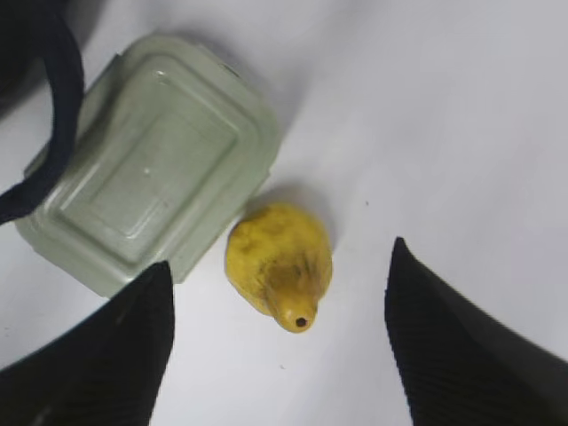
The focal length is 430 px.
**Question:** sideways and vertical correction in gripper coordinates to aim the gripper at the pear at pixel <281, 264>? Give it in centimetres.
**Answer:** 0.2 cm right / 6.2 cm down.

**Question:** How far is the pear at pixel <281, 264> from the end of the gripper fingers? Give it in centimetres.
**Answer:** 12.4 cm.

